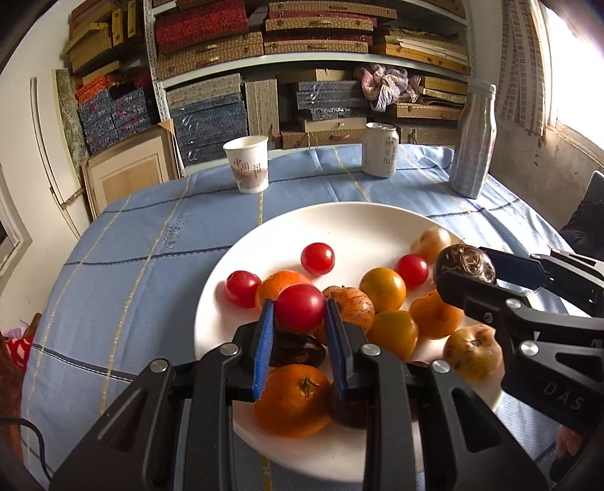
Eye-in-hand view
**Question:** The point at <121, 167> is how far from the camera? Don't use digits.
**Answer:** Ninety centimetres.

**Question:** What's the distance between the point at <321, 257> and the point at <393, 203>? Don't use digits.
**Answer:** Eighteen centimetres.

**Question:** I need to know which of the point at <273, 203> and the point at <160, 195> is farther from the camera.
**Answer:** The point at <160, 195>.

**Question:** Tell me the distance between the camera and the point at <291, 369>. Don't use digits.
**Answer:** Eleven centimetres.

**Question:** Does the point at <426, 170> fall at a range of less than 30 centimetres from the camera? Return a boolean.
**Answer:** False

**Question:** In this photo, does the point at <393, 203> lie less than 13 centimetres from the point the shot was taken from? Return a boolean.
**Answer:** False

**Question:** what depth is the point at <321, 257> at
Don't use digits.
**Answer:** Twenty centimetres.

